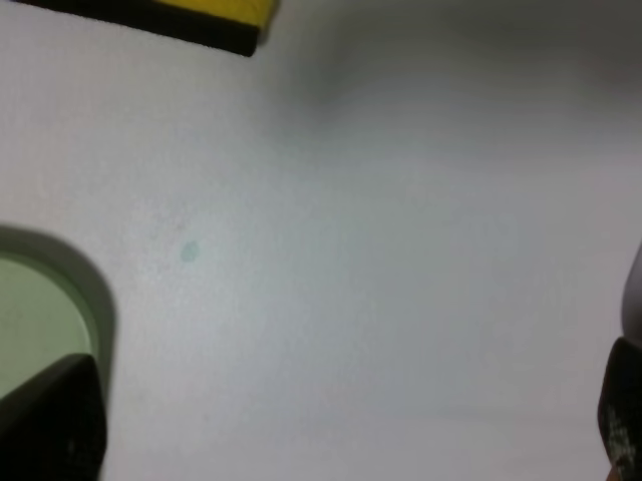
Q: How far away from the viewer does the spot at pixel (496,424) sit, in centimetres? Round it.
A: 26 centimetres
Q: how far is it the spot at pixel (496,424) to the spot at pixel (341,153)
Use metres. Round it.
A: 0.13 metres
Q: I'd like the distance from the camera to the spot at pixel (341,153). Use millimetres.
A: 230 millimetres
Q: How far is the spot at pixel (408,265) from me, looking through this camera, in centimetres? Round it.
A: 24 centimetres
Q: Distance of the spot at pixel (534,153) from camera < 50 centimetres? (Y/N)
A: Y
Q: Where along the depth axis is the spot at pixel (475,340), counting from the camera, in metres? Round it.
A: 0.25 metres
